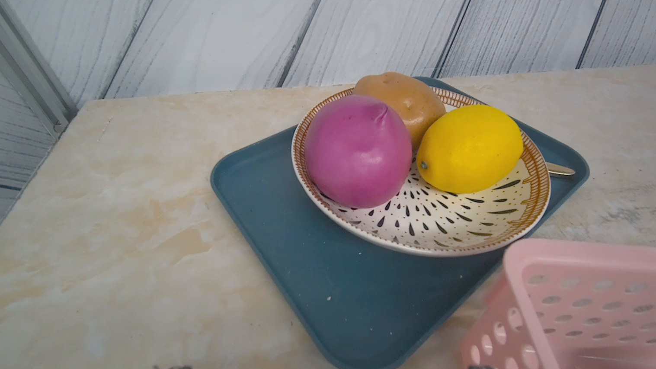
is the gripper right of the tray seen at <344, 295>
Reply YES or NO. NO
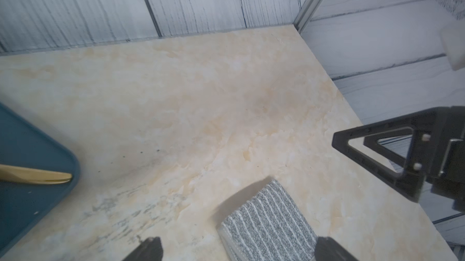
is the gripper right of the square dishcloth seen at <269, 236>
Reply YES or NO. NO
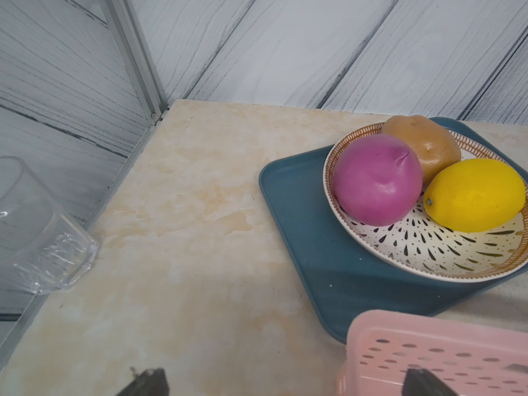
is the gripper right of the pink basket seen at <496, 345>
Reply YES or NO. NO
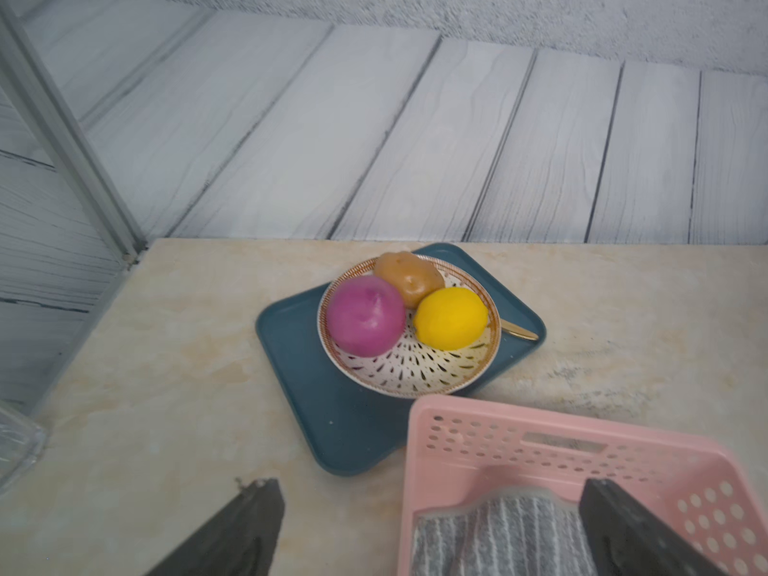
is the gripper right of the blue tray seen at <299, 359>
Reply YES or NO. YES
